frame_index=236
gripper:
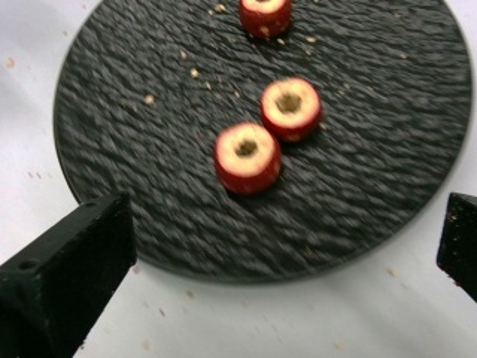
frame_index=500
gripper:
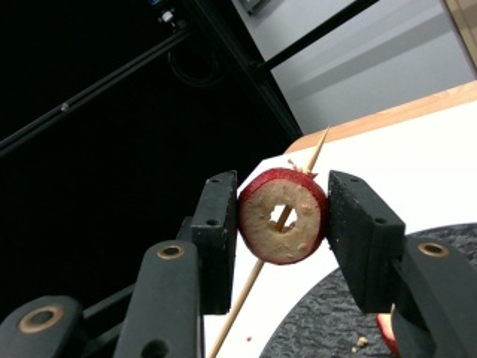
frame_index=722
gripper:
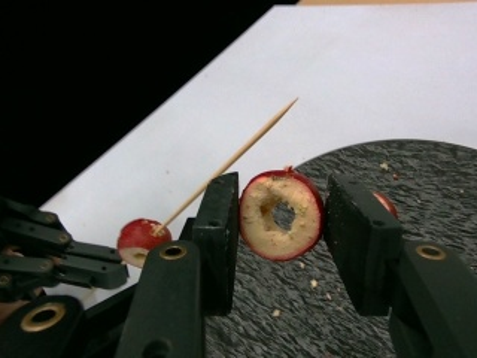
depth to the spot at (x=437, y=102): 24.8 cm
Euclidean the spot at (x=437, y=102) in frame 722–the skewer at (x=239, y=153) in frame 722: 18.1 cm
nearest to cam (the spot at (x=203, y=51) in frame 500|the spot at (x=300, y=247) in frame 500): the spot at (x=300, y=247) in frame 500
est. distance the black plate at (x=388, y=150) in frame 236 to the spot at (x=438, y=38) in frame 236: 6.5 cm
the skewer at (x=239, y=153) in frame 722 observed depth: 33.2 cm
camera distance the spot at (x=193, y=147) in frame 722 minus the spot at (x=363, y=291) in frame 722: 31.0 cm
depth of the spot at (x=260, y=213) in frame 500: 9.0 cm
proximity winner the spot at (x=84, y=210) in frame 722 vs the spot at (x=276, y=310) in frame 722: the spot at (x=276, y=310) in frame 722
